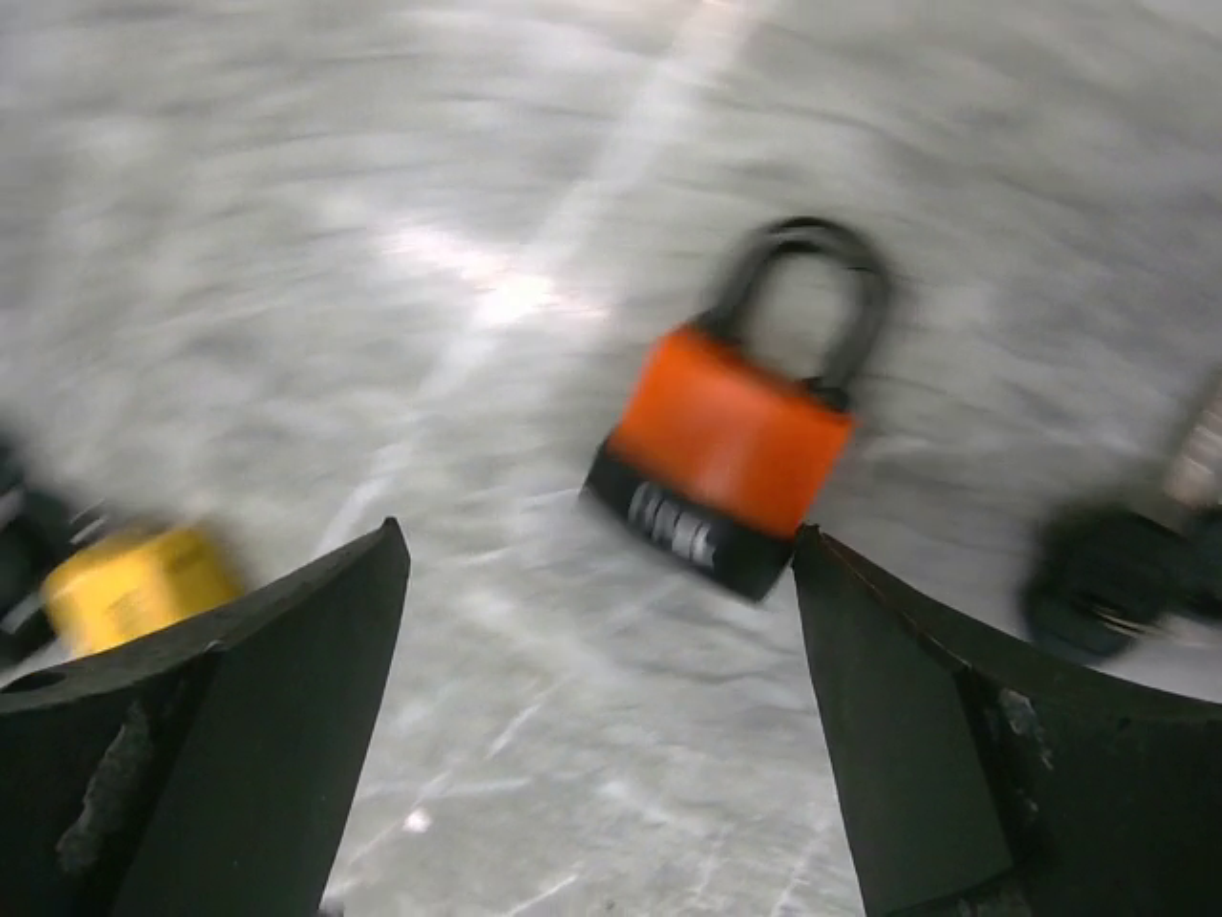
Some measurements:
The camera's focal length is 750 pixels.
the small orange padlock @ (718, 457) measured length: 3 inches
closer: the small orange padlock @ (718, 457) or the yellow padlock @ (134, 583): the small orange padlock
